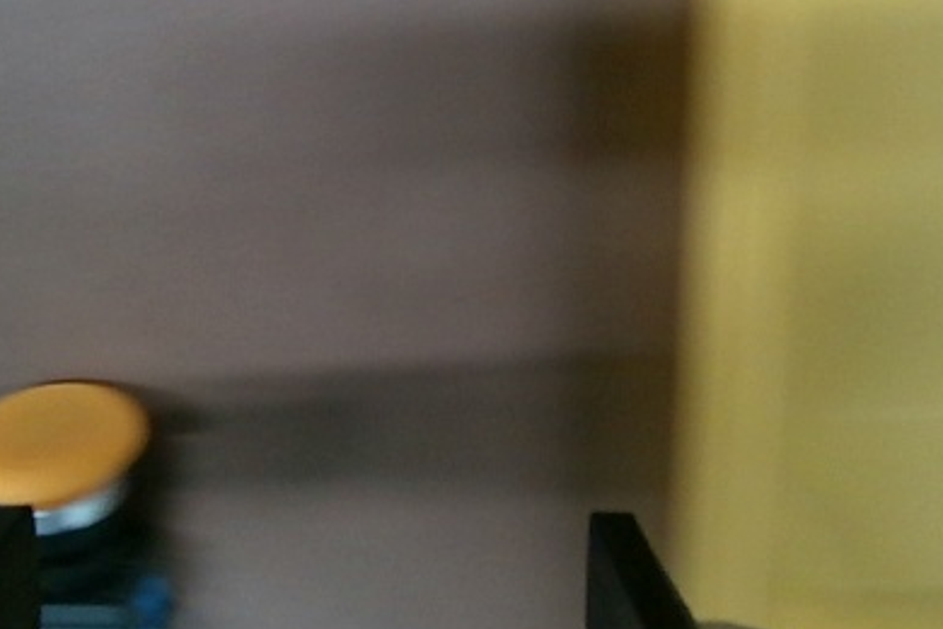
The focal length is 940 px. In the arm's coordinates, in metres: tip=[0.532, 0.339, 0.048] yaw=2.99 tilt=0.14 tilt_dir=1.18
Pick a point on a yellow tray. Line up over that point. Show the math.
Yellow tray: pixel (920, 395)
Going straight down, the gripper lands at: (344, 393)
Error right in the image ≈ 0.133 m
Error up in the image ≈ -0.001 m
Image right, in the arm's axes = (cos(yaw), sin(yaw)) = (cos(2.99), sin(2.99)) = (-0.989, 0.151)
Image up, in the arm's axes = (-sin(yaw), cos(yaw)) = (-0.151, -0.989)
Move = error right · image right + error up · image up = 0.133 · (-0.989, 0.151) + (-0.001) · (-0.151, -0.989) = (-0.131, 0.021) m
Goal = tip + move = (0.532, 0.339) + (-0.131, 0.021) = (0.401, 0.360) m
Length of the move = √((-0.131)² + 0.021²) = 0.133 m
Lined up before the move (within 0.02 m)? 0.133 ≥ 0.02, so no
